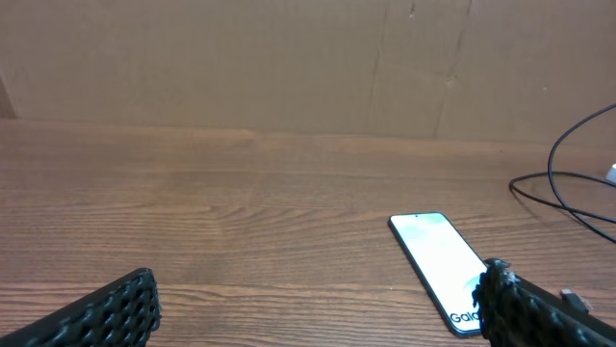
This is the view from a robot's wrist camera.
Determine whether the phone @ (448, 264) is within 100 millimeters of the end-effector fingertips. (Y/N)
N
